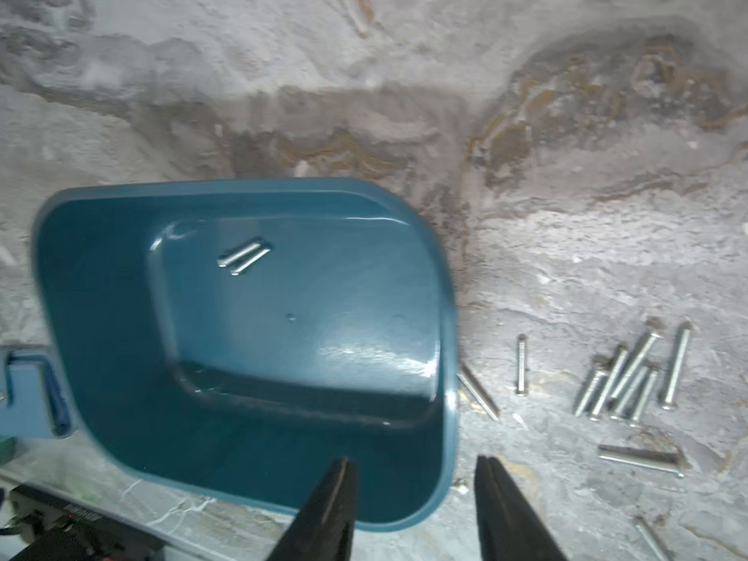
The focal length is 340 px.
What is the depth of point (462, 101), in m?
0.179
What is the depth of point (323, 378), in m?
0.237
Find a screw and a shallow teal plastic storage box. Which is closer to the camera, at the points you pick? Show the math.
Screw: pixel (686, 326), depth ≈ 17.8 cm
Shallow teal plastic storage box: pixel (232, 380), depth ≈ 25.8 cm
Compare the depths: 17.8 < 25.8
Closer to the camera: screw
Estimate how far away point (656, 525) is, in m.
0.207
